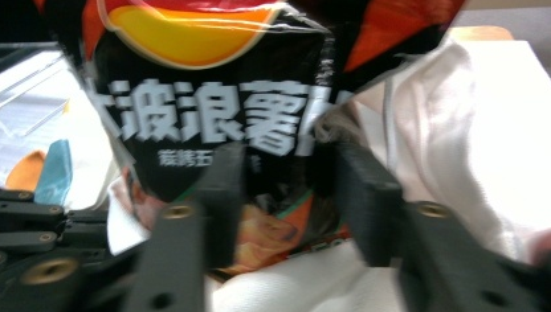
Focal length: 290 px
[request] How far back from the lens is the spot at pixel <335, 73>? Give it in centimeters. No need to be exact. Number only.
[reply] 8
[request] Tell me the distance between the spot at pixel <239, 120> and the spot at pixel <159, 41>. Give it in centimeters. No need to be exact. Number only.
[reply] 3
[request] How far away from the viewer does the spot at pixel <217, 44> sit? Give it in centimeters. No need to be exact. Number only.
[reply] 8
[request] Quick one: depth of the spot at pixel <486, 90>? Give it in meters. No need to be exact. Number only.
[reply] 0.27
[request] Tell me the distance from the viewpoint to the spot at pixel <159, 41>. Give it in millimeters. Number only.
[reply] 80
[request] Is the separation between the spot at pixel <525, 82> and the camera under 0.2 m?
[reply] No
